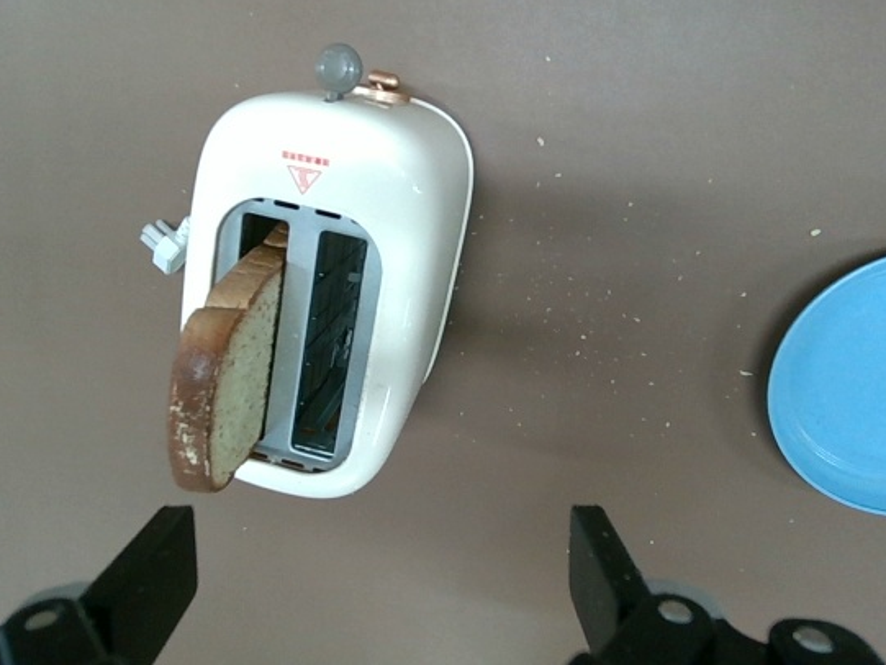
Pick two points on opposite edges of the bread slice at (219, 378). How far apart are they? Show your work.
Actual size: about 10.5 cm
Opposite edges: (205, 490), (235, 266)
Apparent size = sqrt((235 - 205)^2 + (490 - 266)^2) = 226 px
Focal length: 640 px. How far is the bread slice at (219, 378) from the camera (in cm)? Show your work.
Distance from the camera = focal length * actual size / apparent size = 640 * 10.5 / 226 = 29.7 cm
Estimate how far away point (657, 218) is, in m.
0.446
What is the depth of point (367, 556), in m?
0.570
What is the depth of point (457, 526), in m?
0.544
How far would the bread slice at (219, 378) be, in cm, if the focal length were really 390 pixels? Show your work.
Distance from the camera = focal length * actual size / apparent size = 390 * 10.5 / 226 = 18.1 cm
